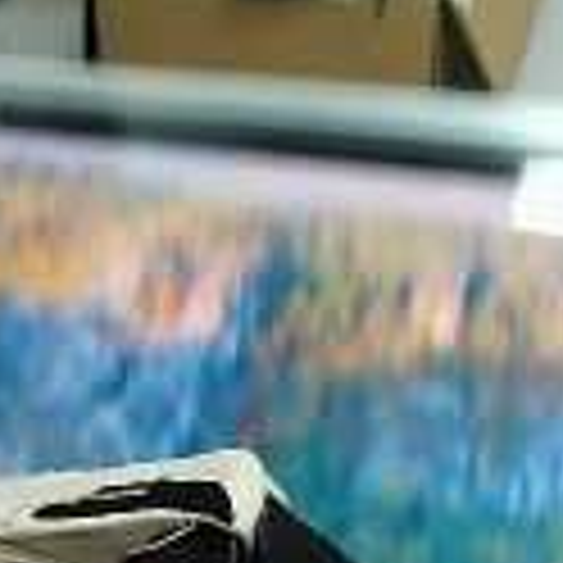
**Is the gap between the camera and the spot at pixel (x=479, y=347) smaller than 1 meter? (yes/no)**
Yes.

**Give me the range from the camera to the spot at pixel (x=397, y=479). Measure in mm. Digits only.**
664

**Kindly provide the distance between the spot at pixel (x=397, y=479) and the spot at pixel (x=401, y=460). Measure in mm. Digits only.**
15

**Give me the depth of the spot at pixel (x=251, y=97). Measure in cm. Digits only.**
96.2

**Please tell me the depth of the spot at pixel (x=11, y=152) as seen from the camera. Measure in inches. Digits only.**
39.0

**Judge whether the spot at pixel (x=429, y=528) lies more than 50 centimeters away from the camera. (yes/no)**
Yes.

